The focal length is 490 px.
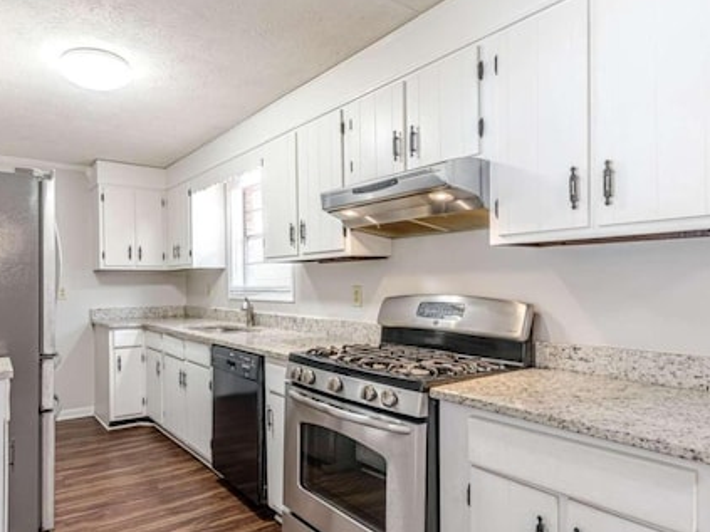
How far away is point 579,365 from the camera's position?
202 centimetres

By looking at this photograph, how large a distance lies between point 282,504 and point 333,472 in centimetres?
53

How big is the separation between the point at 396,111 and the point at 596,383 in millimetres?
1410

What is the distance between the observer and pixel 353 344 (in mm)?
2755

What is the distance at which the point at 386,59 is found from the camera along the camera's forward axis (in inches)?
98.2

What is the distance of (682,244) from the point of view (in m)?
1.81

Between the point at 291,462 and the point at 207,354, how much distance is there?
1.19 metres

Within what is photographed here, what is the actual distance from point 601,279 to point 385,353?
92 centimetres

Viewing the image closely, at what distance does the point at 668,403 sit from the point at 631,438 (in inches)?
15.3

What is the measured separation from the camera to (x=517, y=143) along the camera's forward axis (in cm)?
195

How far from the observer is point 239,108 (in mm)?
3389

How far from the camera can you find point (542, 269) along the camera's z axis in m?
2.15

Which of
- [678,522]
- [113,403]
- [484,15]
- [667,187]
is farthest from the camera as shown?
[113,403]

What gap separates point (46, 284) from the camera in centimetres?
220

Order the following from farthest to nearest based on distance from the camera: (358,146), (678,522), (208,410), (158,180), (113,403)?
1. (158,180)
2. (113,403)
3. (208,410)
4. (358,146)
5. (678,522)

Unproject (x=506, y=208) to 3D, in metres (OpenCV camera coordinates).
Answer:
(0.55, -0.21, 1.97)

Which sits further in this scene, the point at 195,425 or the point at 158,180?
the point at 158,180

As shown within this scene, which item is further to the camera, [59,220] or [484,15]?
[59,220]

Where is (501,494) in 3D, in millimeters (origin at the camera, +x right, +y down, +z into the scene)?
(431, 696, 1554)

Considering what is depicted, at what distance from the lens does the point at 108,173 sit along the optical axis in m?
4.48

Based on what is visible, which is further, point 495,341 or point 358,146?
point 358,146

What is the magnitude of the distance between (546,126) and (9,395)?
7.89ft

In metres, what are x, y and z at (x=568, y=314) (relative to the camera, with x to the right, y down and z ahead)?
(0.81, 0.20, 2.08)
